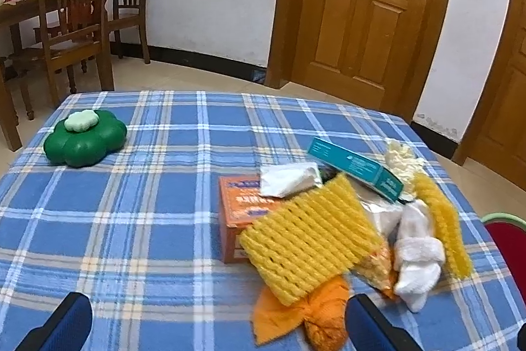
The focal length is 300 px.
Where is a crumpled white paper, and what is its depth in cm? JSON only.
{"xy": [290, 179], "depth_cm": 20.5}
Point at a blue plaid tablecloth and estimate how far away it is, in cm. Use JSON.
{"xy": [136, 228], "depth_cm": 23.9}
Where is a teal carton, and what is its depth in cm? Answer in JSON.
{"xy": [356, 166], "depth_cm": 23.2}
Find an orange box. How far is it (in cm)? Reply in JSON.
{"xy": [241, 208], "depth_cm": 19.9}
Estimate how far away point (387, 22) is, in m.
1.391
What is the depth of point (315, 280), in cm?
17.2
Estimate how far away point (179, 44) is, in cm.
202.6
